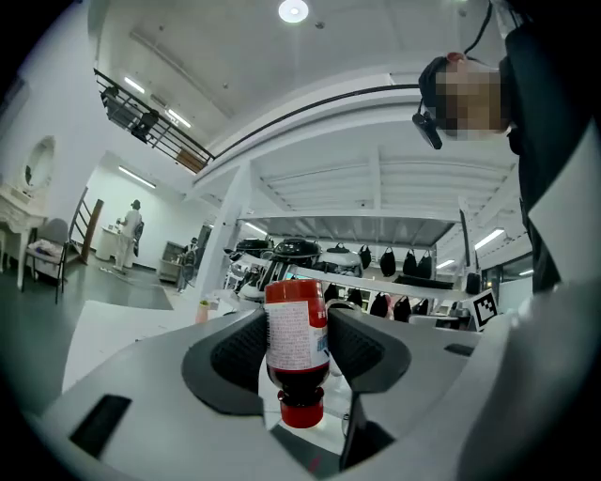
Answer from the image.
- measured depth of point 381,141: 3 feet.
- lens-to-point 173,302 distance: 7 feet.
- depth reading for point 333,148: 4 feet.
- estimated depth of point 390,179: 6 feet.
- camera depth of point 251,273: 6 feet.
